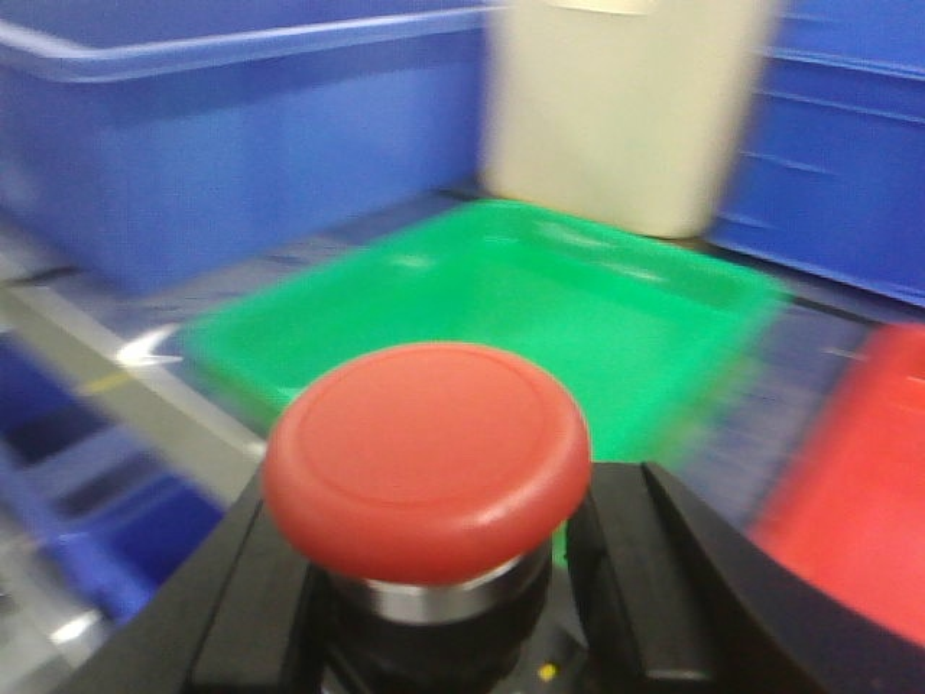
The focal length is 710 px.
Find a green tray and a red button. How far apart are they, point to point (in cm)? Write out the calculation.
Green tray: at (640, 324), depth ~ 50.8 cm
Red button: at (428, 461), depth ~ 8.4 cm
Difference in the image plane ~ 13.3 cm
Depth difference = 50.8 - 8.4 = 42.4 cm
Distance = sqrt(difference in the image plane**2 + depth difference**2) = sqrt(13.3**2 + 42.4**2) = 44.4 cm
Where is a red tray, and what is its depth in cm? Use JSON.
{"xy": [843, 521], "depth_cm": 34.7}
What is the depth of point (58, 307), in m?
0.463
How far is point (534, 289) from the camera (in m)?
0.547
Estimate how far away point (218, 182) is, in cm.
52.3
